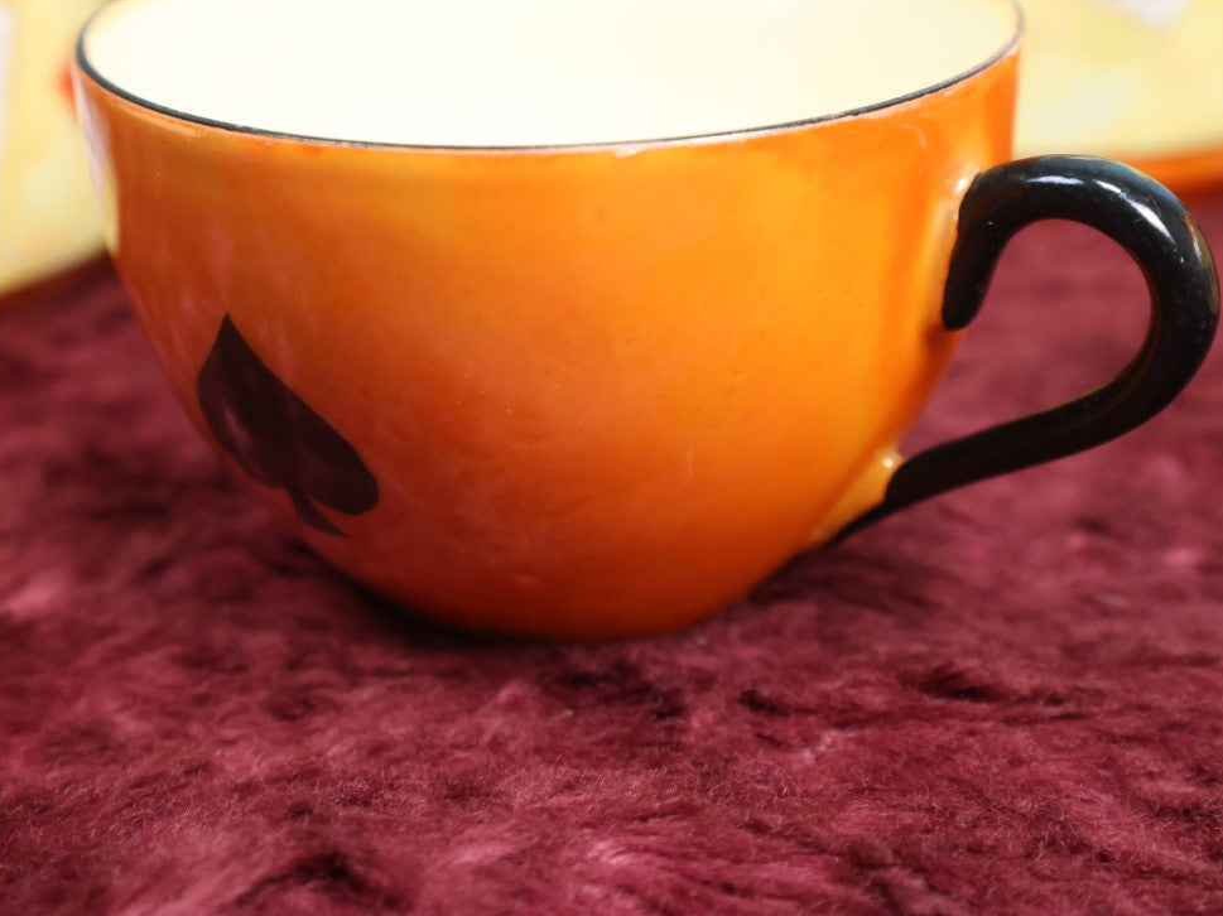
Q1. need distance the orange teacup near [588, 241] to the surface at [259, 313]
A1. 3cm

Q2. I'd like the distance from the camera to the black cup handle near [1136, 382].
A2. 23cm

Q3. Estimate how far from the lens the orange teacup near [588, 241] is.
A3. 22cm

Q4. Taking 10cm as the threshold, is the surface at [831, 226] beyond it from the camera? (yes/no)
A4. yes

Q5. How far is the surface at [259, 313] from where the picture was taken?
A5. 23cm

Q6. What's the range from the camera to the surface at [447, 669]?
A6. 24cm

